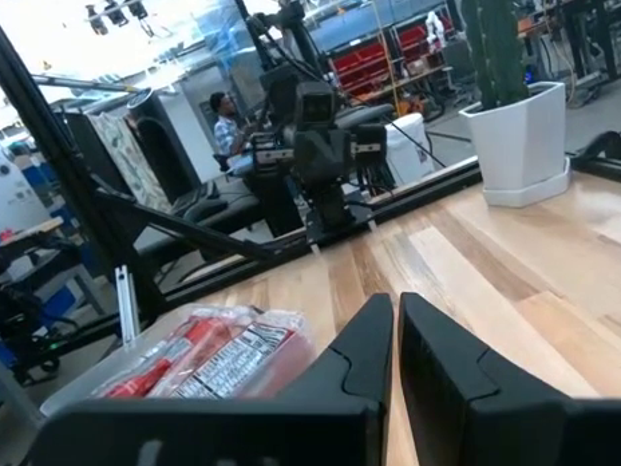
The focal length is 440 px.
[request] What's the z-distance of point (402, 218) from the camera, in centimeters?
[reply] approximately 68.2 cm
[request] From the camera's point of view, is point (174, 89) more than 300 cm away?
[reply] yes
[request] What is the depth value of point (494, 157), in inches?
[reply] approximately 22.2 in
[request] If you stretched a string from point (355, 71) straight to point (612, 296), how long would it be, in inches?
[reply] approximately 171.8 in
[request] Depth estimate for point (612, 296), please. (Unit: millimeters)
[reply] approximately 328 mm
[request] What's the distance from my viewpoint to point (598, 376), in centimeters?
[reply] approximately 26.8 cm
